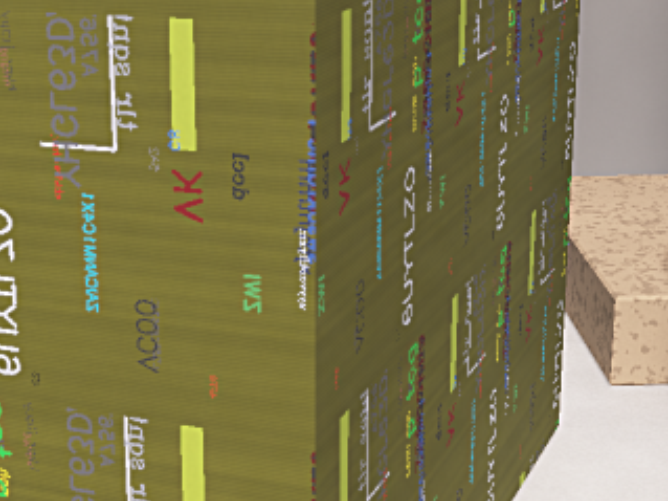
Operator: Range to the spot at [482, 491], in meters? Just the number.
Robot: 0.333
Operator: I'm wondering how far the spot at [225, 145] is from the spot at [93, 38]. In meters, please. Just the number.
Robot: 0.024
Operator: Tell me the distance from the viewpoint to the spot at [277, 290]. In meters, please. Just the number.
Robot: 0.230
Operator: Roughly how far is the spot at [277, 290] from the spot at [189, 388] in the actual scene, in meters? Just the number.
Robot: 0.021
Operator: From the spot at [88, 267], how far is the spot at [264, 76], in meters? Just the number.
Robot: 0.040
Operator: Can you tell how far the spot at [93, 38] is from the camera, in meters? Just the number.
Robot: 0.229
